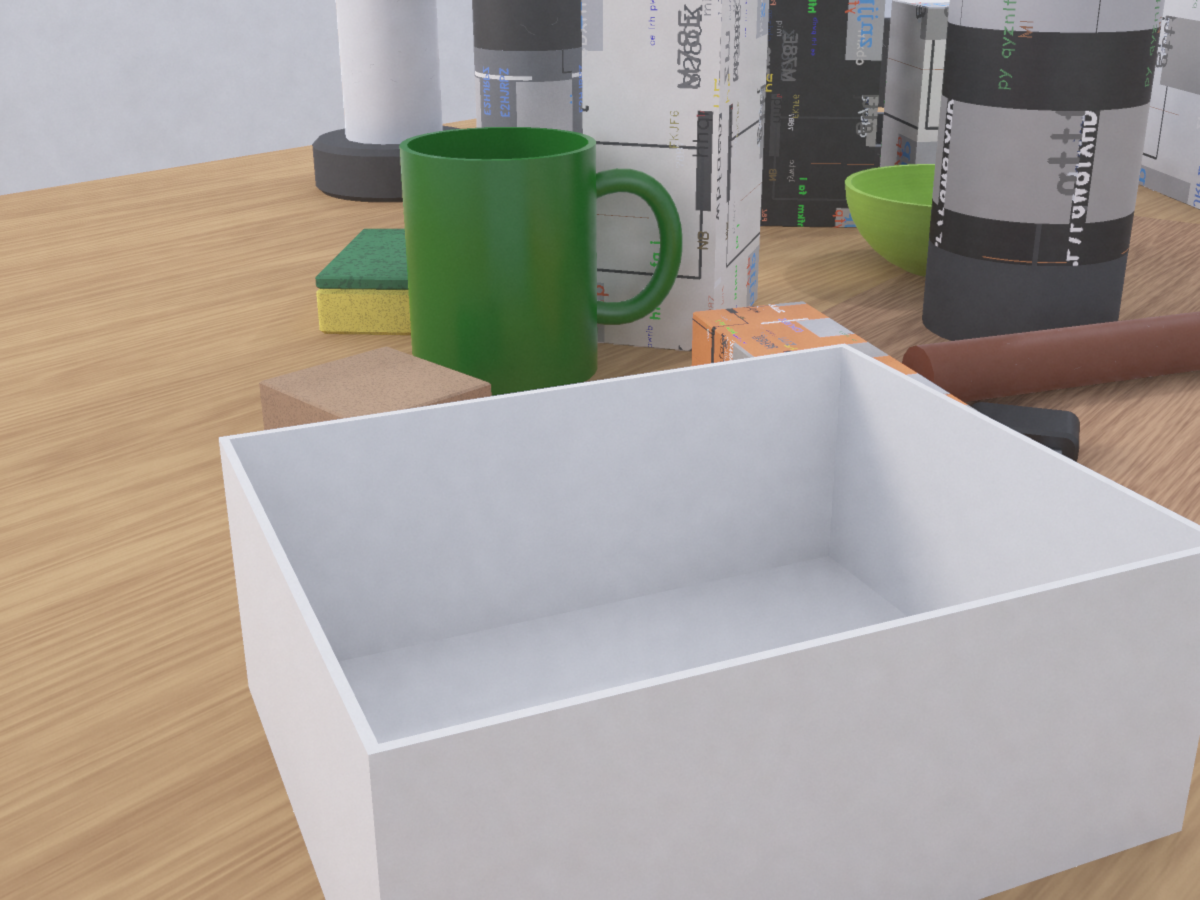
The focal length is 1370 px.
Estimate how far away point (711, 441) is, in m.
0.385
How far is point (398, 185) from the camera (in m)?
0.898
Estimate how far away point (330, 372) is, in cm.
50.3
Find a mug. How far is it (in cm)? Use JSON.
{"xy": [517, 253], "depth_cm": 53.4}
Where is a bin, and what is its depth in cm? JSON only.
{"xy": [694, 570], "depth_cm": 39.9}
